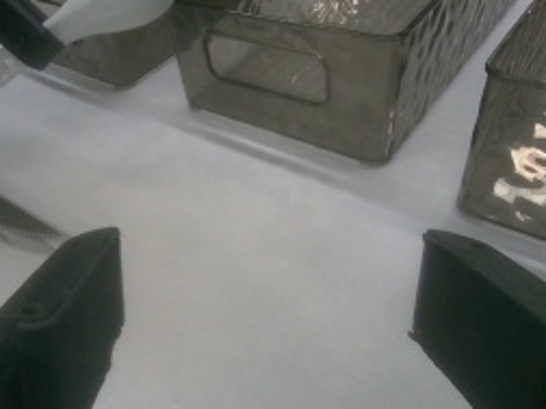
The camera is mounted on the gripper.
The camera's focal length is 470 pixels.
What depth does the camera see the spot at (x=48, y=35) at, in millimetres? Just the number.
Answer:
247
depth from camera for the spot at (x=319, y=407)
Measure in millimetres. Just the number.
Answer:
178
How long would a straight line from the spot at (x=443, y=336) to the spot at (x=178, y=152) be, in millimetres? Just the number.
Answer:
231
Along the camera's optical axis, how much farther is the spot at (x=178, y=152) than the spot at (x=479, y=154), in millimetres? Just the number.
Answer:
82
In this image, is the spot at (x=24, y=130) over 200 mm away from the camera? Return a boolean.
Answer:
true
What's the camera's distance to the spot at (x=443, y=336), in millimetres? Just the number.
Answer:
96
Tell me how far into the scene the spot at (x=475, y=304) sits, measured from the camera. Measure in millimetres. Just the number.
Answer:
86
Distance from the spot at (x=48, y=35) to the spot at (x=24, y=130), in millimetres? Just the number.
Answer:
111
